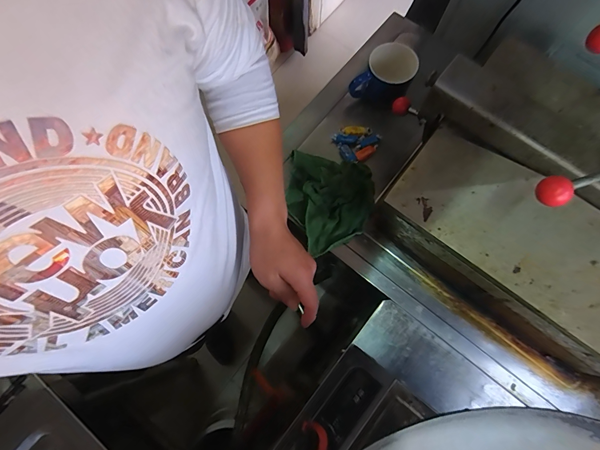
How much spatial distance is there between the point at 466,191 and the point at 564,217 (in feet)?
0.448

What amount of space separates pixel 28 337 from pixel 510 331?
70.3cm

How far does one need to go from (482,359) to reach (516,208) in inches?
11.52

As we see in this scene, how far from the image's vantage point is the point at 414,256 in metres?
0.623

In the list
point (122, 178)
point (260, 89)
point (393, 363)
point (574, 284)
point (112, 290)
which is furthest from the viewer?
point (393, 363)

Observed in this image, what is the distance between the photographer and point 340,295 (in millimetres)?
1326

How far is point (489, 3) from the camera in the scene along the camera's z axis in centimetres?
71.4

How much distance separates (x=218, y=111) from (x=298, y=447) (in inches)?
18.07

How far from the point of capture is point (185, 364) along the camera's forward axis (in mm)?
1332

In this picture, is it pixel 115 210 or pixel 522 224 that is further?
pixel 522 224

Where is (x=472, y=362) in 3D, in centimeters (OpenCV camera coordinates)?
(31.2, 24.8, 57.4)

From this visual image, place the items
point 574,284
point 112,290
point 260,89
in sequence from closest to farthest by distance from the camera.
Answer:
point 112,290, point 260,89, point 574,284

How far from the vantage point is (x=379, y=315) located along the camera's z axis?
1.934 ft

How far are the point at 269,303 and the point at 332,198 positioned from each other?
0.846 meters

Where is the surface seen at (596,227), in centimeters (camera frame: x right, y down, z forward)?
(41.7, 0.4, 44.6)

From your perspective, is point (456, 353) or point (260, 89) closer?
point (260, 89)

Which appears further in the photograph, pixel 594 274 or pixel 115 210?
pixel 594 274

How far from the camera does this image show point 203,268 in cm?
33.1

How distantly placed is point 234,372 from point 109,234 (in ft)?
4.331

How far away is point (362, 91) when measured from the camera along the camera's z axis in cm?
73.1

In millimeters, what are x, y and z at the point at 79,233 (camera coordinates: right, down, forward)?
(-142, 5, 204)

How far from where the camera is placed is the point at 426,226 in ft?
1.559

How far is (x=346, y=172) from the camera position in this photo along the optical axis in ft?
2.081
